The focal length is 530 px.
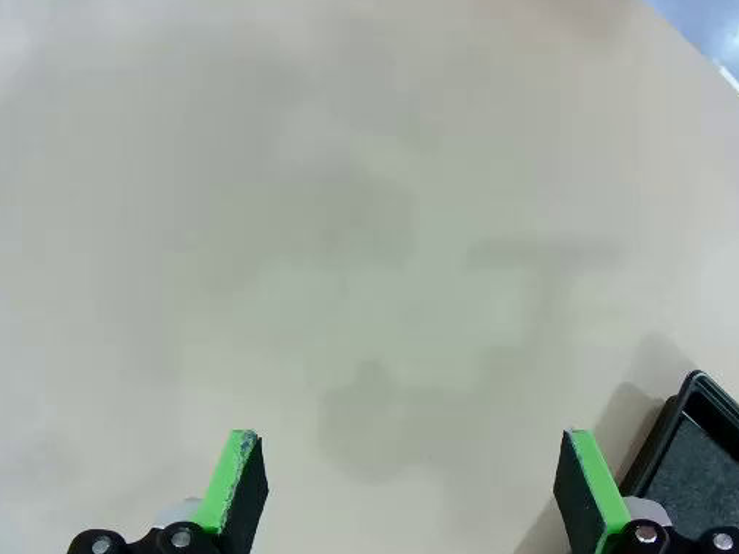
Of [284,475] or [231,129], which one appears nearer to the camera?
[284,475]

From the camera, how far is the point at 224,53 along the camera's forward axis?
272mm

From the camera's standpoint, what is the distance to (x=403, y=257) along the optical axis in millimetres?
264

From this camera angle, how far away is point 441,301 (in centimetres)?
26.3

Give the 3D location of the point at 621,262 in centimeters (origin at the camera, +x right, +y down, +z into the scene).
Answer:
(14.4, -0.9, 27.9)

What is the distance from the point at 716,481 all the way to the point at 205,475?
0.290 metres

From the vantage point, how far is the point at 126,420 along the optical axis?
0.235 m

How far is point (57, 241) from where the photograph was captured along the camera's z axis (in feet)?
0.801

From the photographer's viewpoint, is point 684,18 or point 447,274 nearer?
point 447,274

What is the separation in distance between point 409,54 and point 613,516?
0.263 meters

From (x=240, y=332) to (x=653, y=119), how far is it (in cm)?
28.5

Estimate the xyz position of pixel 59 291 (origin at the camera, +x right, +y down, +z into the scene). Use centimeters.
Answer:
(-16.1, 0.7, 24.0)

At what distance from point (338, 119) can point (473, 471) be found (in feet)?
0.646

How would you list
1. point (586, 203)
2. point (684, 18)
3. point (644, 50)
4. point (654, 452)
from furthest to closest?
point (684, 18)
point (644, 50)
point (586, 203)
point (654, 452)

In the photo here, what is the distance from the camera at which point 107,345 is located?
23.9 cm

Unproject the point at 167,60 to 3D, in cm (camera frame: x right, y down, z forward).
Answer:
(-11.6, -12.3, 26.8)

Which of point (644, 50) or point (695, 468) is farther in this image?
point (644, 50)

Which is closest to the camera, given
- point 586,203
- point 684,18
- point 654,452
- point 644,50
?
point 654,452

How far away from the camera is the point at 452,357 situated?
259mm

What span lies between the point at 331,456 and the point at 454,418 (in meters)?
0.064

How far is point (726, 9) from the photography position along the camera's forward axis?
54.23 inches

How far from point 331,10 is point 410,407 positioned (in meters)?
0.228

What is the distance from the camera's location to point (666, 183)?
29.2 centimetres
